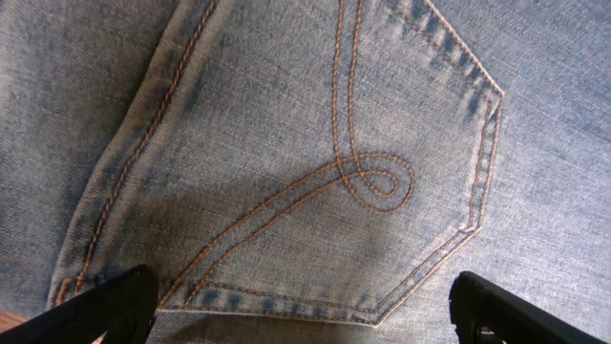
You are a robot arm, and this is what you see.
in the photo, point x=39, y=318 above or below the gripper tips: below
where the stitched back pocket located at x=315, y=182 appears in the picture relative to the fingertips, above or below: above
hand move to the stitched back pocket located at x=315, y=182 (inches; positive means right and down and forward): 0.2, -0.7, 1.2
